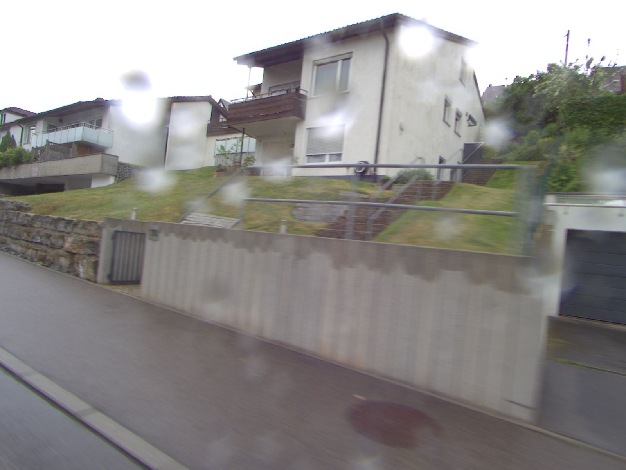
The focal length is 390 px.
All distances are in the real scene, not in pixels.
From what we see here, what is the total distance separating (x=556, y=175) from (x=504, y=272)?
7.79 meters

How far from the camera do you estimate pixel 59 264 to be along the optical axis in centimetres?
902

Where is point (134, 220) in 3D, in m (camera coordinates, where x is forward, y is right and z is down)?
(8.39, -3.77, -0.29)

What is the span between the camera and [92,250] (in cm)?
816

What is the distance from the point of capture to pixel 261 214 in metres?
8.69

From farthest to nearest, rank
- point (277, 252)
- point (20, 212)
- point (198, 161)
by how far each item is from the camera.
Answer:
1. point (198, 161)
2. point (20, 212)
3. point (277, 252)

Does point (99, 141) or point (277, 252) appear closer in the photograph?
point (277, 252)

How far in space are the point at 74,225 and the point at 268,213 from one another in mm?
4468

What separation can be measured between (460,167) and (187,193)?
9.16m

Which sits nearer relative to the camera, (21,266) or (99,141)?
(21,266)

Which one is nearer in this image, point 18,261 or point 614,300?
point 614,300

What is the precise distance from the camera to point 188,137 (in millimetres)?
30914

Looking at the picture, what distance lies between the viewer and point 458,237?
18.6 feet

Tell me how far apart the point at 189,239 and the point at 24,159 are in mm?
25492

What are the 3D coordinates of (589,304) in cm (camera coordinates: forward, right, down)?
(915, 681, 164)

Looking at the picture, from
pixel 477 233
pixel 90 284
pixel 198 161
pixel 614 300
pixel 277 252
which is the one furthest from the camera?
pixel 198 161

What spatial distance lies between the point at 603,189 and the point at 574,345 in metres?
5.20

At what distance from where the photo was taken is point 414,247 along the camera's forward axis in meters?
4.91

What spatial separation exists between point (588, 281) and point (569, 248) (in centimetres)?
89

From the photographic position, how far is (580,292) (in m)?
9.22

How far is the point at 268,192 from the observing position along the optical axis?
10594 mm

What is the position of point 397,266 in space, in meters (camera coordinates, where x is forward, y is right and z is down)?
(4.27, 0.95, 0.35)

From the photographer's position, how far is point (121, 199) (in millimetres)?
12046
